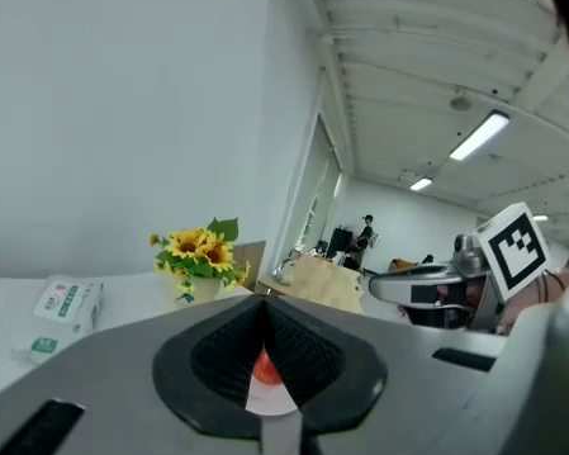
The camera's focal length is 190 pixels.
- camera depth of point x=96, y=273 (cm): 41.6
- viewer distance to point x=213, y=105 (cm): 64.0
- point x=327, y=279/point x=303, y=118 closer to camera: point x=303, y=118
- further back: point x=352, y=179 or point x=226, y=147: point x=352, y=179
- point x=109, y=252 depth (cm): 44.8
- Euclidean distance point x=109, y=252 to point x=213, y=105 (cm): 67.3
- 3D distance between point x=96, y=273 and point x=303, y=118 (cm): 179.9
